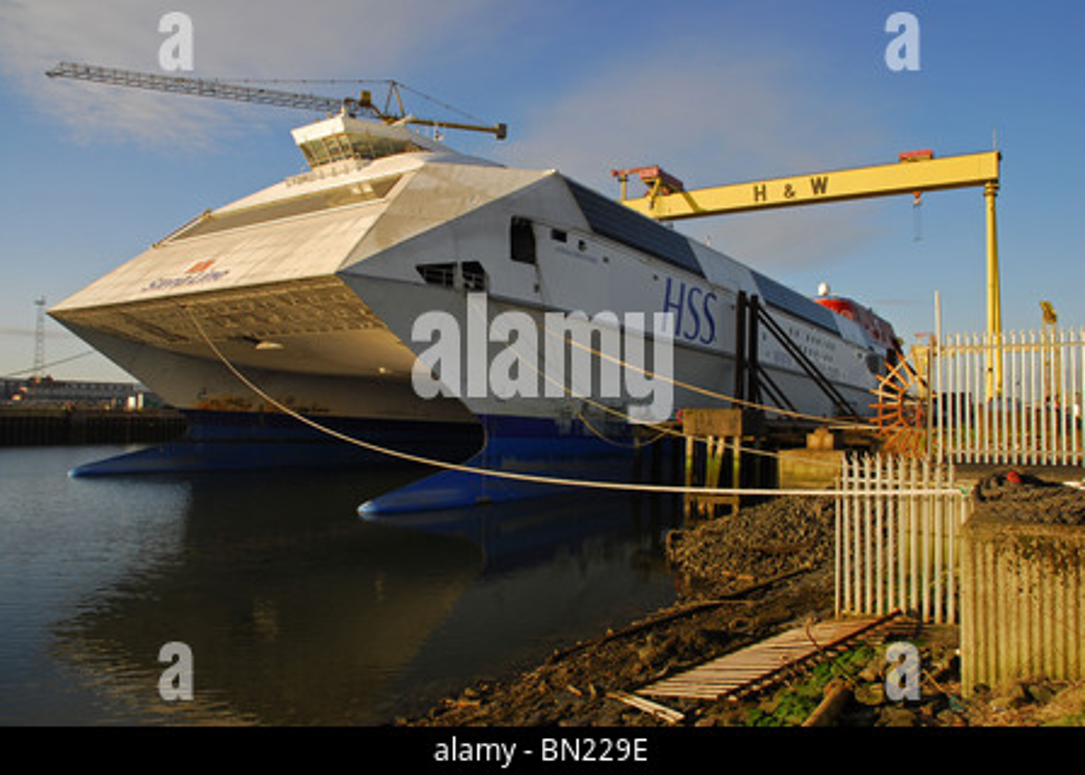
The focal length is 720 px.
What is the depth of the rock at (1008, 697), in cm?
468.8
